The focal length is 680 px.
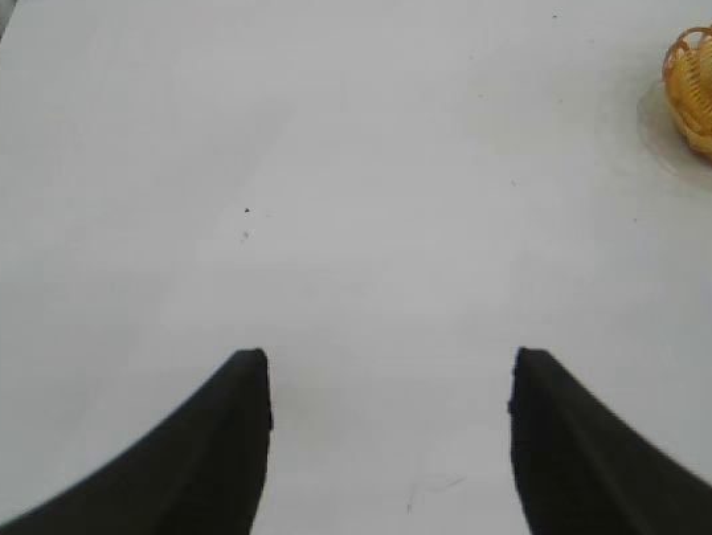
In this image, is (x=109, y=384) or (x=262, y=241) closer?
(x=109, y=384)

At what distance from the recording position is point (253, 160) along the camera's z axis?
45.3 cm

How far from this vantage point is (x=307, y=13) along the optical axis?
53.4 cm

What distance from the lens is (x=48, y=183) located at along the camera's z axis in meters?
0.451

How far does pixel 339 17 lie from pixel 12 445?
368 mm

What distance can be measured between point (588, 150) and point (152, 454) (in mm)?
410

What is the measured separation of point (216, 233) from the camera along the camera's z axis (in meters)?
0.422

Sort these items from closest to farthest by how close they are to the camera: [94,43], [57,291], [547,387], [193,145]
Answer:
1. [547,387]
2. [57,291]
3. [193,145]
4. [94,43]

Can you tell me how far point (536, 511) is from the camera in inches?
4.26

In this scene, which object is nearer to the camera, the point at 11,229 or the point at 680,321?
the point at 680,321

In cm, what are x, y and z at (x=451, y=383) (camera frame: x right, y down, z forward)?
(5.1, 6.1, 36.1)

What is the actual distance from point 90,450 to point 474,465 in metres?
0.190

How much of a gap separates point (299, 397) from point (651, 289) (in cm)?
20.6

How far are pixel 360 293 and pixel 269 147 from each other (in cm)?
13.0

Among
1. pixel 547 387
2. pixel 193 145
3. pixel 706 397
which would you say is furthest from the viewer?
pixel 193 145

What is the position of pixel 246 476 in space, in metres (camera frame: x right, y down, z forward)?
(-0.017, 0.032, 0.109)

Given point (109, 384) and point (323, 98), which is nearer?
point (109, 384)

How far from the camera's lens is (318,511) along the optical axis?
330 mm

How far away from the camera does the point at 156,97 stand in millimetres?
491

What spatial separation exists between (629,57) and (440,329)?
267 millimetres

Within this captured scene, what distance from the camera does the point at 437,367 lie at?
1.200 feet

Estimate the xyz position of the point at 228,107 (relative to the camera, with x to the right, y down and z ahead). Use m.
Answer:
(-0.089, -0.112, 0.481)

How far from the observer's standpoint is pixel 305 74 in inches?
19.54
